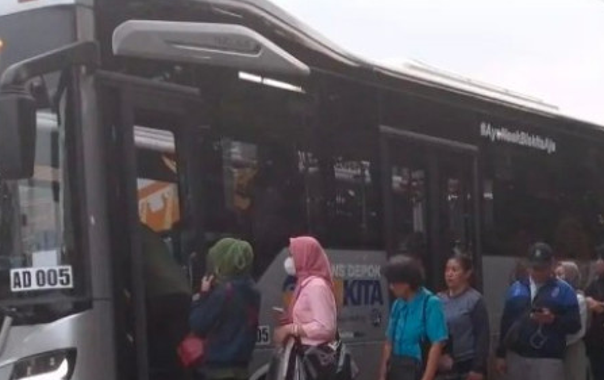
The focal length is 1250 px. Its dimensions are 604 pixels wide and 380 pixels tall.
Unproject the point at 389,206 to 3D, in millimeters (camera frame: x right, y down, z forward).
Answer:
(736, 136, 10475)

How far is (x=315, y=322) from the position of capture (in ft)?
26.5

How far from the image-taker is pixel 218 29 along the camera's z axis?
28.3 ft

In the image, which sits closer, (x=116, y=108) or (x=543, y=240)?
(x=116, y=108)

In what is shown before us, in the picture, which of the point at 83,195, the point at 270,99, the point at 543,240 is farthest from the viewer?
the point at 543,240

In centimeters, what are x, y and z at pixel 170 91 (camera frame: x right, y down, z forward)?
(-88, -66, 848)

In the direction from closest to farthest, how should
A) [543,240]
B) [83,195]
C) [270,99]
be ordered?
[83,195] < [270,99] < [543,240]

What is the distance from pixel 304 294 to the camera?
8.14 m

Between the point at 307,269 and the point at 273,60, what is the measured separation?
1731 millimetres

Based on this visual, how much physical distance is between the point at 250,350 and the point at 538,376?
250cm

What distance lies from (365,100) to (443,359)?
2530mm

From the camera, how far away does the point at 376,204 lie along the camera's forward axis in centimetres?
1034

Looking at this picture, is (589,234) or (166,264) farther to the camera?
(589,234)

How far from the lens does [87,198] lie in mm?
7786

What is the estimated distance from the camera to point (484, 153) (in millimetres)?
11871

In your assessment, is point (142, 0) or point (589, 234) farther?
point (589, 234)

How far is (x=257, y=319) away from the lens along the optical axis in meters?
8.16

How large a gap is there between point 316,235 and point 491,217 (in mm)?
2751

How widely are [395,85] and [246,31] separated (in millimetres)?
2254

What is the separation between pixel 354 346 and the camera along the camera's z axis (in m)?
9.93

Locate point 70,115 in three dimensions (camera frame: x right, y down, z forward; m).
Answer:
(-1.42, -0.46, 7.86)

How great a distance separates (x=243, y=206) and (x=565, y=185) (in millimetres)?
5322

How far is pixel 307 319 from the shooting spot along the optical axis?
810 cm
